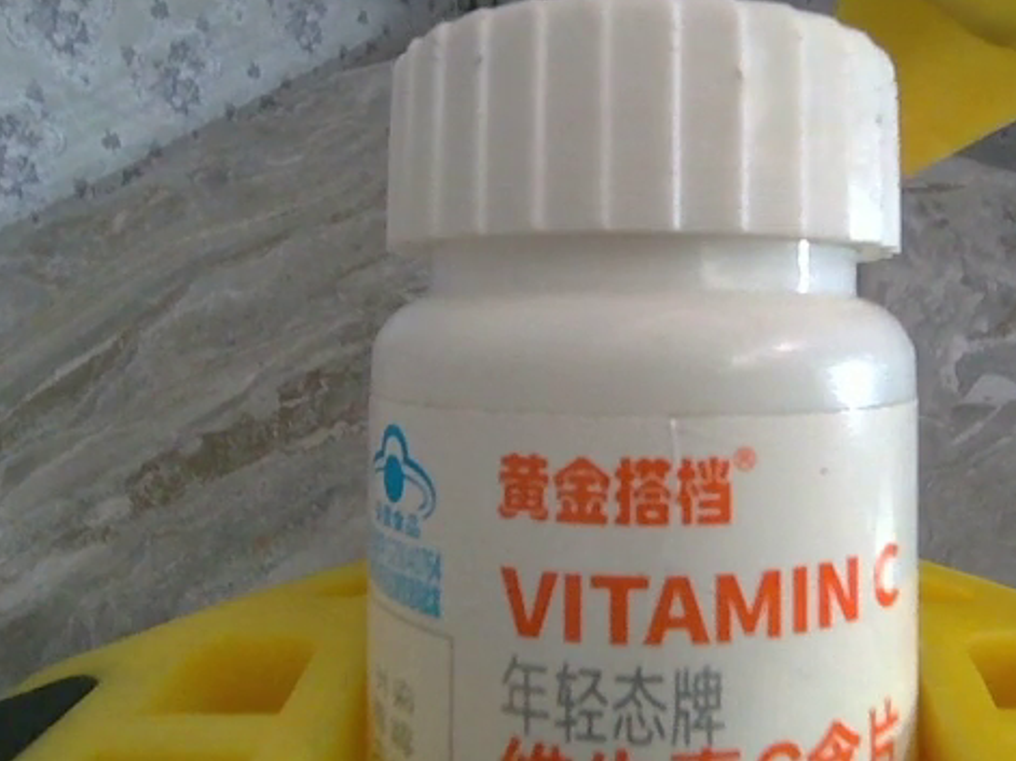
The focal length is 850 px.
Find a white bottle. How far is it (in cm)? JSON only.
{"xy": [643, 546], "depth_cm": 4.9}
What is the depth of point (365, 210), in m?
0.508
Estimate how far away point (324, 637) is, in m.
0.071
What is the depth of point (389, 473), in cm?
5.7
